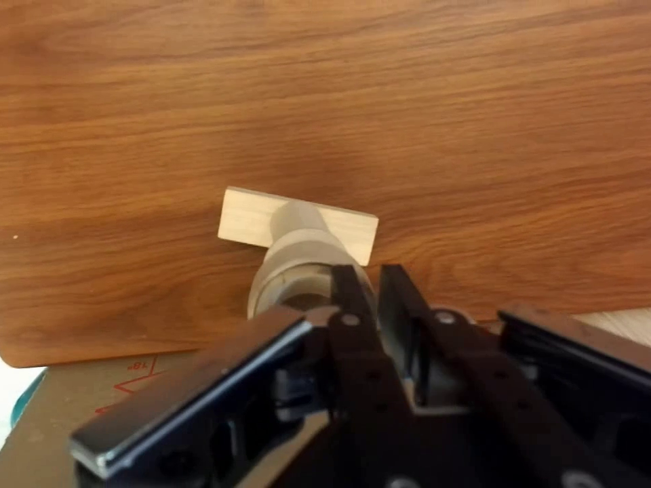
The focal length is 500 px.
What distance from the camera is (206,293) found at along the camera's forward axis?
340 mm

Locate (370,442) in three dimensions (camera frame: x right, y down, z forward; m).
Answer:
(0.007, 0.031, 0.078)

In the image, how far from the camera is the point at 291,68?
1.005ft

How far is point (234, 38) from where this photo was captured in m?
0.300

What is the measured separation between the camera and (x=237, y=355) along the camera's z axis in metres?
0.109

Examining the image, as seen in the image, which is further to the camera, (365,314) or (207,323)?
(207,323)

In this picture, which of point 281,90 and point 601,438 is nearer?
point 601,438

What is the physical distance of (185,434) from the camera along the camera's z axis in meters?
0.087

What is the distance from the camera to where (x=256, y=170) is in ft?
1.052

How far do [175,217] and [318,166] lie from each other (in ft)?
0.331

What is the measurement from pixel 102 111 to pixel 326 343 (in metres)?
0.254

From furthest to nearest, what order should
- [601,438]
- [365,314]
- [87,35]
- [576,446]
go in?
[87,35]
[365,314]
[601,438]
[576,446]

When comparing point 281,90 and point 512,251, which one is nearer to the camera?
point 281,90

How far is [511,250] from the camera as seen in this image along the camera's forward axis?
1.132ft

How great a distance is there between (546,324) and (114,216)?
0.279 m

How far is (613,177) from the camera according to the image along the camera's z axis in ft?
1.105

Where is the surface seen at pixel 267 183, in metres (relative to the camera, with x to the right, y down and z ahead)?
(-0.038, -0.040, 0.323)

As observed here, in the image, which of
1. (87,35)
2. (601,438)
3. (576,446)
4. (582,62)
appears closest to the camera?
(576,446)

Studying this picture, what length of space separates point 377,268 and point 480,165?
0.094 metres

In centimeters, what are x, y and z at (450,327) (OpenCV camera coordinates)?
(3.1, 2.1, 12.7)

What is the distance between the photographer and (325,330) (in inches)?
5.09

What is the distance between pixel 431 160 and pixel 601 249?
0.432 feet

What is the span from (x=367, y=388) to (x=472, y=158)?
0.261 m
